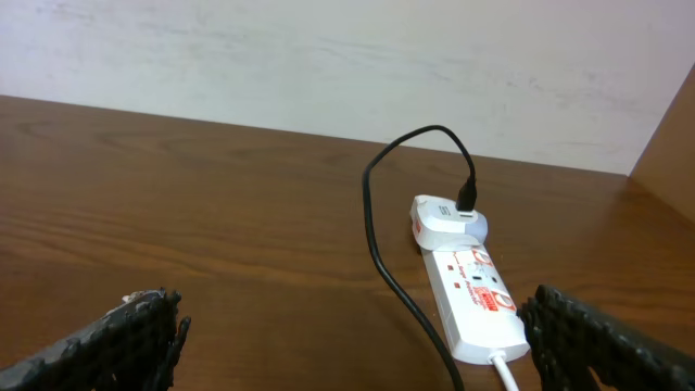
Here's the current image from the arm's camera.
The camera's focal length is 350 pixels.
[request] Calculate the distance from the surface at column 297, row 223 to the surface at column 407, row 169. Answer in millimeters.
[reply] 218mm
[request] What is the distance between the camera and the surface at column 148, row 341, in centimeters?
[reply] 8.3cm
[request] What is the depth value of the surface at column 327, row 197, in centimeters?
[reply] 44.7cm
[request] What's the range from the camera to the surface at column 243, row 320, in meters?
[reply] 0.276m
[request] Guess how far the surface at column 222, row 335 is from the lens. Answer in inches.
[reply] 10.4in
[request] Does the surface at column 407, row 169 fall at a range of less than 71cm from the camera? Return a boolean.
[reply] True
